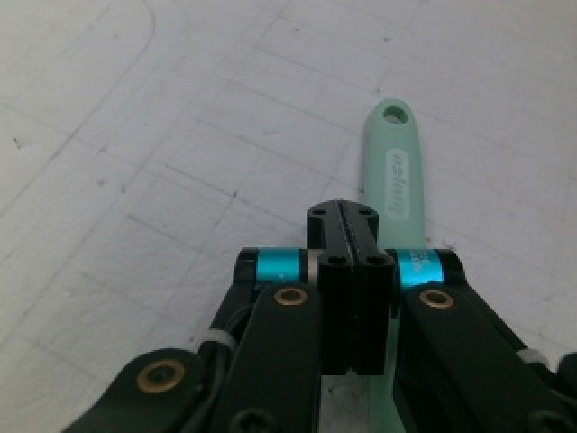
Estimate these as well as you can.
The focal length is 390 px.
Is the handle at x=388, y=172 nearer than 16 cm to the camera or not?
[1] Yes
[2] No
1
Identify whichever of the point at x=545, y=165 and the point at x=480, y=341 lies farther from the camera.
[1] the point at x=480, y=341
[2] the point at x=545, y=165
2
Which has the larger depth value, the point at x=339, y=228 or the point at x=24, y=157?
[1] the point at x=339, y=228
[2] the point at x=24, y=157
2
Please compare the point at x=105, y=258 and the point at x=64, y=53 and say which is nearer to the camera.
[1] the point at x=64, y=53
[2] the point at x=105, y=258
2
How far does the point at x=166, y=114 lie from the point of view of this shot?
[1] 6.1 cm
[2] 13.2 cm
2
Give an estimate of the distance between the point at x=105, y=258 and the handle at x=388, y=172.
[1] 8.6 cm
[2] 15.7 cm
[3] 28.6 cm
1
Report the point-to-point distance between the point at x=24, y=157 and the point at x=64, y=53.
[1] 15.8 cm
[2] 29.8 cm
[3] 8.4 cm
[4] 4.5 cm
4
